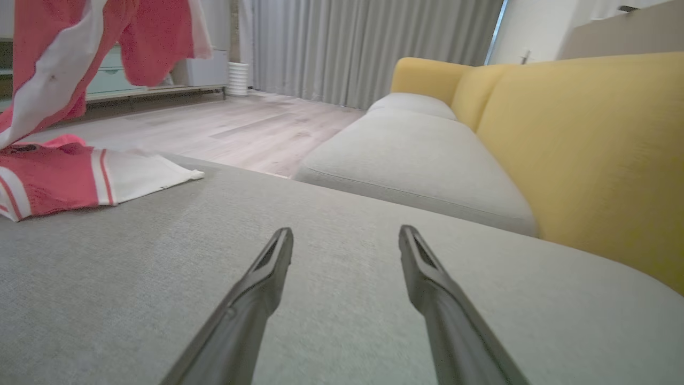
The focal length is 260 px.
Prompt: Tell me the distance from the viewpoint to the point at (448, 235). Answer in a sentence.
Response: The depth of the point at (448, 235) is 34.3 centimetres.

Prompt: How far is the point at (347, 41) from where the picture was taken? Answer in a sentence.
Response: From the viewpoint of this photo, the point at (347, 41) is 323.5 centimetres away.

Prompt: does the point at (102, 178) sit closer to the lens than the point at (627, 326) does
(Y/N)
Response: N.

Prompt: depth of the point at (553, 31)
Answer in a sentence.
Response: The range from the camera to the point at (553, 31) is 143.5 centimetres.

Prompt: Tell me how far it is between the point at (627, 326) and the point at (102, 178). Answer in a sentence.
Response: The point at (102, 178) lies at a distance from the point at (627, 326) of about 57.3 centimetres.

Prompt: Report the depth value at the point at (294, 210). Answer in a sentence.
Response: The point at (294, 210) appears at a camera distance of 32.8 centimetres.

